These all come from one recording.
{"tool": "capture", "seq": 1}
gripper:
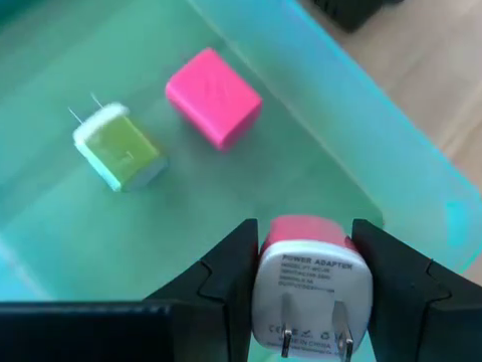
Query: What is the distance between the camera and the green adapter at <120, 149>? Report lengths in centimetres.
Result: around 16.8 centimeters
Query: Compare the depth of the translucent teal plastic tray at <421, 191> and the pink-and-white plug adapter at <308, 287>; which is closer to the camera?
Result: the pink-and-white plug adapter
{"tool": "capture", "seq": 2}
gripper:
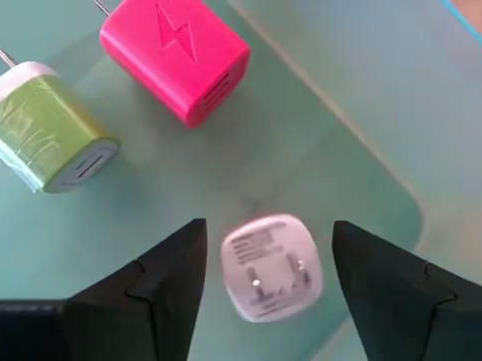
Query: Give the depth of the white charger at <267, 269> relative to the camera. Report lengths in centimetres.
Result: around 10.4 centimeters
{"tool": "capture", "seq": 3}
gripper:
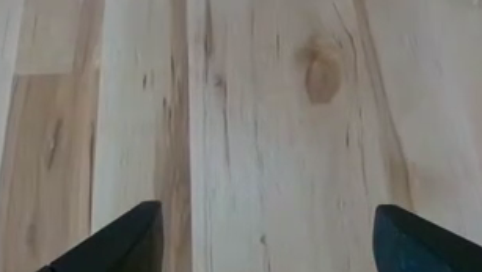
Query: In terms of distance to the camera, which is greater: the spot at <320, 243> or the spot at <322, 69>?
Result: the spot at <322, 69>
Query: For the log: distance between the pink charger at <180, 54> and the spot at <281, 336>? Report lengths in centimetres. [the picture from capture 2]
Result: around 11.8 centimeters
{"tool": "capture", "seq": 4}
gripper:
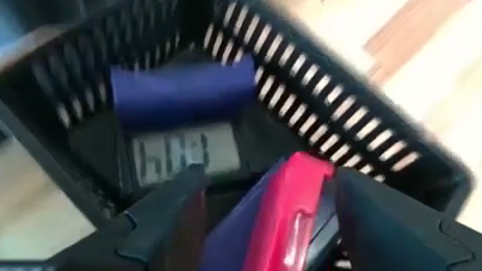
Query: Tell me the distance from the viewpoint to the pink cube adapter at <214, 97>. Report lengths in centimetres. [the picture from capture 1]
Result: around 17.2 centimeters
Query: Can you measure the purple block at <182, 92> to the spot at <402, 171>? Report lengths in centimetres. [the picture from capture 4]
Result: around 10.1 centimeters
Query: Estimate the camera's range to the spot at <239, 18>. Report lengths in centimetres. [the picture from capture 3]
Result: around 27.0 centimeters
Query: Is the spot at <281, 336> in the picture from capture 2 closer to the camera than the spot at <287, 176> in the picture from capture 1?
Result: yes
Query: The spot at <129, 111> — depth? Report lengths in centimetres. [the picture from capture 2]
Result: around 13.9 centimeters
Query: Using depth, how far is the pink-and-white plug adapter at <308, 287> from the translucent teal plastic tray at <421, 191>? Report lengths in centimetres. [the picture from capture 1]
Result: around 15.9 centimeters
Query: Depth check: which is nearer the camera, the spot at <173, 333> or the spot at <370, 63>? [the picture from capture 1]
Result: the spot at <173, 333>
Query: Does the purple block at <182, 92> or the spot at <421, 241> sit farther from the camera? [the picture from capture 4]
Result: the purple block at <182, 92>
